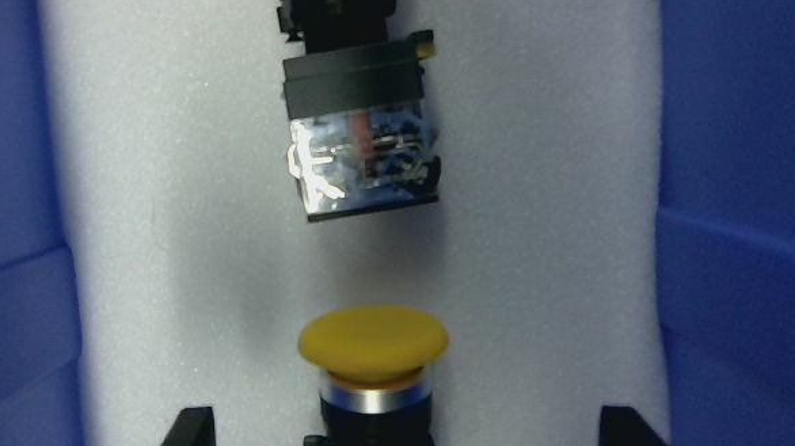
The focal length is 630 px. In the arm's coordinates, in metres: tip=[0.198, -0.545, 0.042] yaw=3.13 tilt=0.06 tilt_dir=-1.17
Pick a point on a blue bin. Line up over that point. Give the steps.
Blue bin: pixel (3, 326)
Spot straight below the gripper: (413, 419)
Gap right in the picture ≈ -0.099 m
Gap up in the picture ≈ 0.028 m
Picture right, in the arm's axes = (cos(yaw), sin(yaw)) = (cos(3.13), sin(3.13)) = (-1.000, 0.012)
Picture up, in the arm's axes = (-sin(yaw), cos(yaw)) = (-0.012, -1.000)
Move = gap right × picture right + gap up × picture up = -0.099 × (-1.000, 0.012) + 0.028 × (-0.012, -1.000) = (0.099, -0.029) m
Goal = tip + move = (0.198, -0.545) + (0.099, -0.029) = (0.297, -0.574) m
Distance to move = √(0.099² + (-0.029)²) = 0.103 m
Lined up before the move (within 0.02 m)? 0.103 ≥ 0.02, so no
